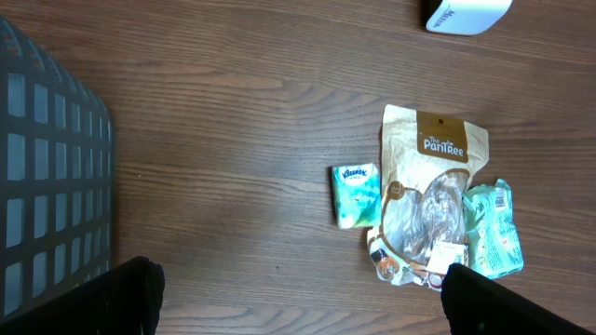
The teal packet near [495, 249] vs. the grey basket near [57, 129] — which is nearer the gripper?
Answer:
The grey basket — that one's closer.
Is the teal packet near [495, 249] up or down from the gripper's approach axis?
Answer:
Move the gripper down.
